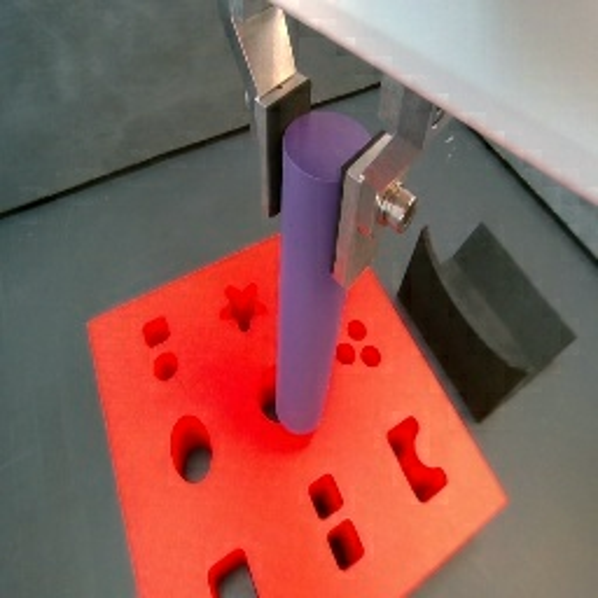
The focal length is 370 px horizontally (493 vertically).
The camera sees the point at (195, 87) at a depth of 44.1 cm.
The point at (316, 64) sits 49.1 cm from the camera.
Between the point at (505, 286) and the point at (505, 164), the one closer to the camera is the point at (505, 286).
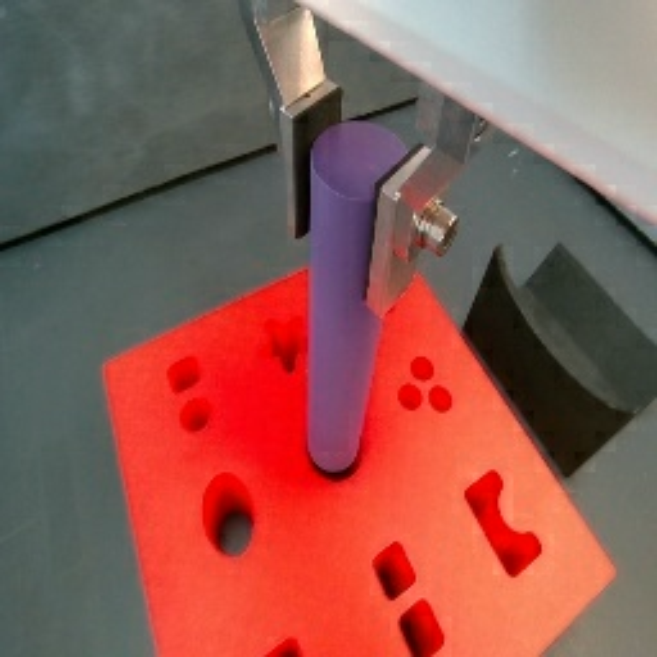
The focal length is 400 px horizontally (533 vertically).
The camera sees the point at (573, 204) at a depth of 44.3 cm.
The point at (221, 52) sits 42.0 cm from the camera.
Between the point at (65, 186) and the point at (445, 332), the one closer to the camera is the point at (445, 332).
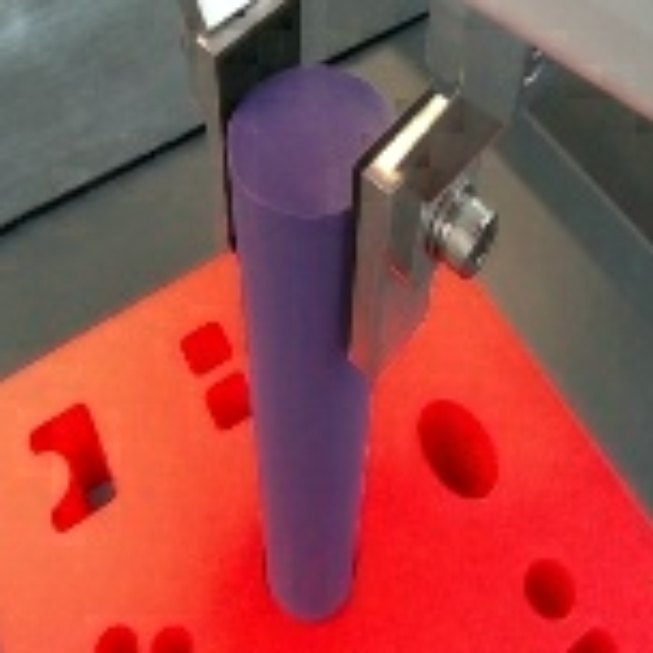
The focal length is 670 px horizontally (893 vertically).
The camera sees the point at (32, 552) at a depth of 24.5 cm.
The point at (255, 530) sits 25.2 cm from the camera.
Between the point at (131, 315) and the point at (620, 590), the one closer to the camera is the point at (620, 590).
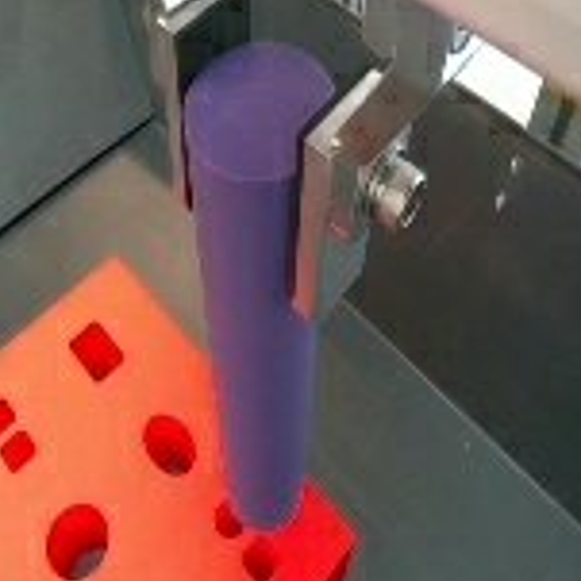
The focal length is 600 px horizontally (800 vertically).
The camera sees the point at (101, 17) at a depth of 56.3 cm.
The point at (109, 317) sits 40.3 cm from the camera.
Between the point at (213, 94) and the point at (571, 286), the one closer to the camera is the point at (213, 94).
